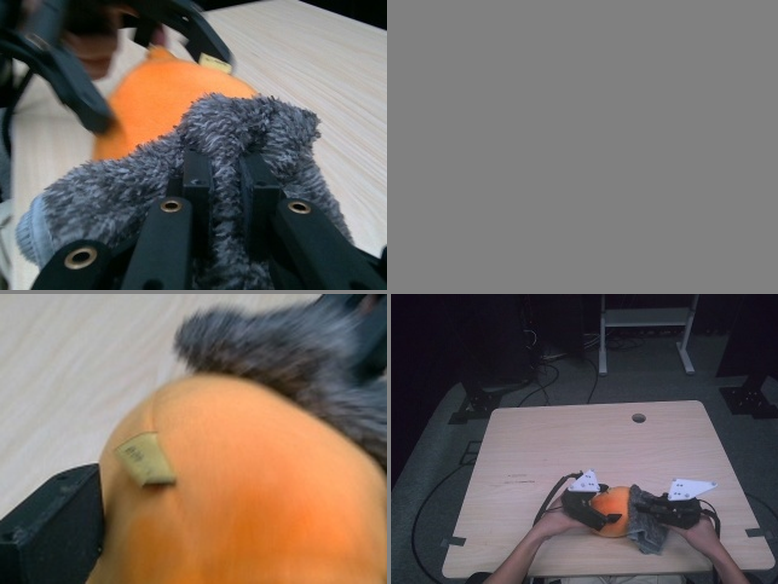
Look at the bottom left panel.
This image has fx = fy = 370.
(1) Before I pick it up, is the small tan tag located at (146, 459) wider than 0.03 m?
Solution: No
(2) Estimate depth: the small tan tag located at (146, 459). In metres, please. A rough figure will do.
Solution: 0.10 m
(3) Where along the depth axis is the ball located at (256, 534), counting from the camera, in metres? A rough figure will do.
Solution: 0.09 m
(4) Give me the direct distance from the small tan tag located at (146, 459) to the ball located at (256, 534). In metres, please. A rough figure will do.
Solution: 0.04 m
